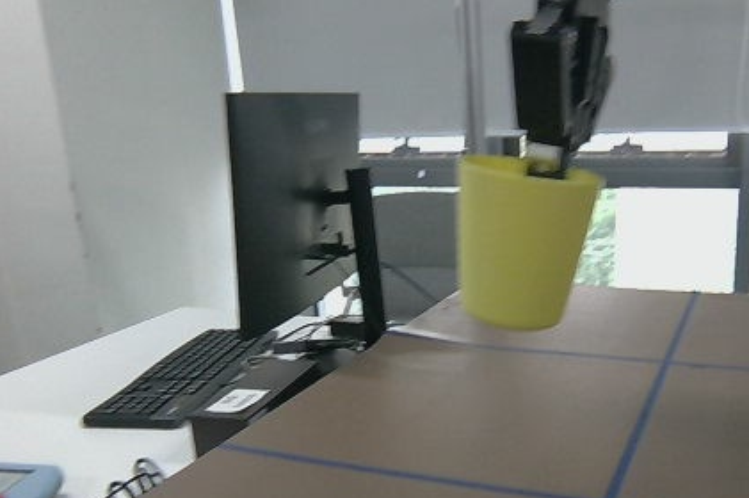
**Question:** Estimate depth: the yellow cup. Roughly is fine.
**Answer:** The picture puts the yellow cup at a depth of 433mm.

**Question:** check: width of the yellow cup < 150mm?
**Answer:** Yep.

